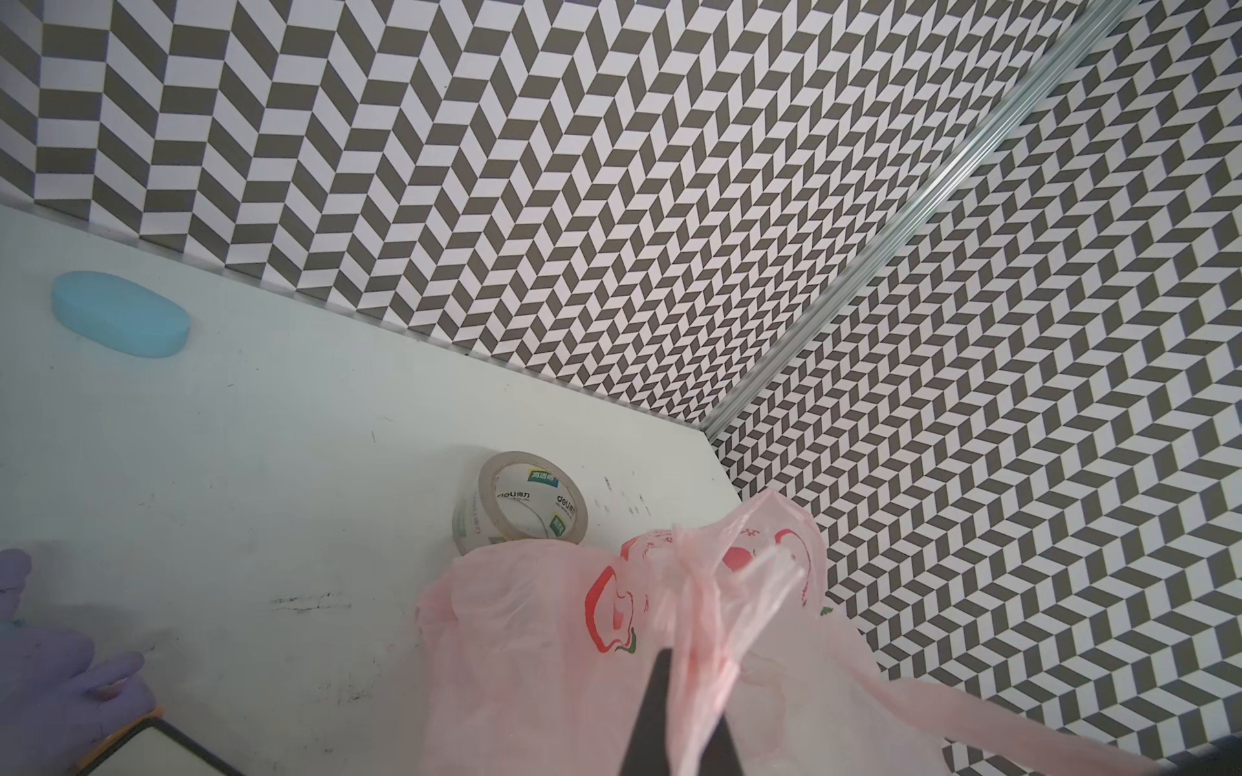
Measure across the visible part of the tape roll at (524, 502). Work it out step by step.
True span: about 10.8 cm
Edges: (458, 505), (581, 493)
Apparent span = sqrt((581 - 458)^2 + (505 - 493)^2) = 124 px
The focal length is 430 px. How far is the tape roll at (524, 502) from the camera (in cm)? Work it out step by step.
Depth = focal length * true span / apparent span = 430 * 10.8 / 124 = 37.5 cm
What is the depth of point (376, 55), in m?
0.339
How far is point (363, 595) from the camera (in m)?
0.285
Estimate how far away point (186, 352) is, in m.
0.308
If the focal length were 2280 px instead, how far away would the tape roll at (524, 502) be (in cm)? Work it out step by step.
Depth = focal length * true span / apparent span = 2280 * 10.8 / 124 = 198.6 cm
